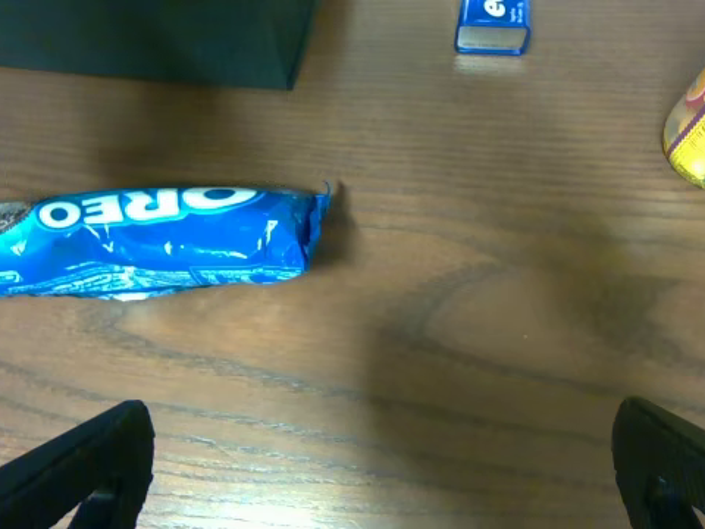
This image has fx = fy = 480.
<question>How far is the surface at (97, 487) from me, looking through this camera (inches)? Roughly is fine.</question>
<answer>3 in</answer>
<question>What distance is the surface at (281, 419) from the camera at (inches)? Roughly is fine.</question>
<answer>8 in</answer>
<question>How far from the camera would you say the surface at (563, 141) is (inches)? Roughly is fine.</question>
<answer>9 in</answer>
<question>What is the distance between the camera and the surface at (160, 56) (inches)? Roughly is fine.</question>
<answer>10 in</answer>
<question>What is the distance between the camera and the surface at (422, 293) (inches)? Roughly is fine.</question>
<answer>8 in</answer>
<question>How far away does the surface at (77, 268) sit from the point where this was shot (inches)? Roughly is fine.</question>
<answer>8 in</answer>
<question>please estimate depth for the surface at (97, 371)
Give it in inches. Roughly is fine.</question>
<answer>8 in</answer>
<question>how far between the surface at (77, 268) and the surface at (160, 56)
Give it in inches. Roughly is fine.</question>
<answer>5 in</answer>
